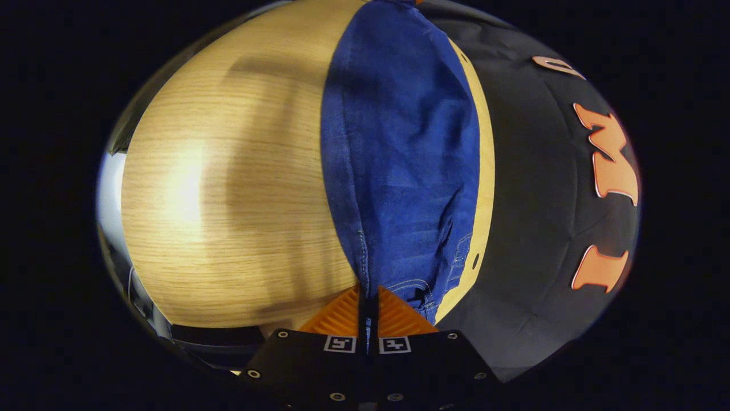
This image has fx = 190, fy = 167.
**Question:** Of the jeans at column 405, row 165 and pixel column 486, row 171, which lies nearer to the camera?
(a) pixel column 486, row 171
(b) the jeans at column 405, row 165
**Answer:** b

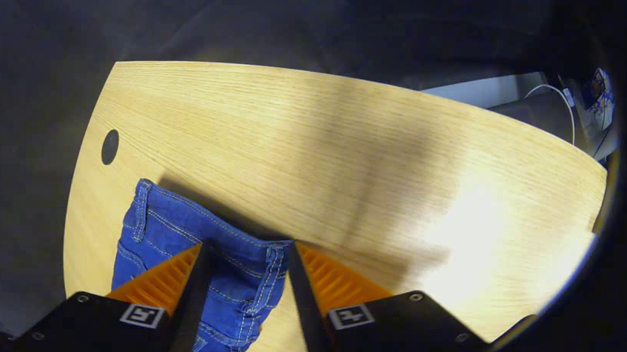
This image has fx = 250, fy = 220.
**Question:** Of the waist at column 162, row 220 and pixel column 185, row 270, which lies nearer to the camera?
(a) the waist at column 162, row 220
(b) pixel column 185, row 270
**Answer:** b

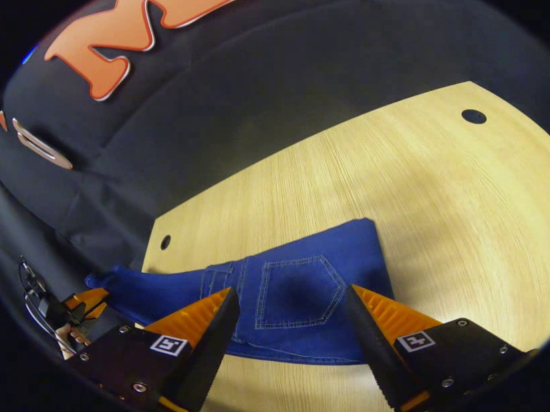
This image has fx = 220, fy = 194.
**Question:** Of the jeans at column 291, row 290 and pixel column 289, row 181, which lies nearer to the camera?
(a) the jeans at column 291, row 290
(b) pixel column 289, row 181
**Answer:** a

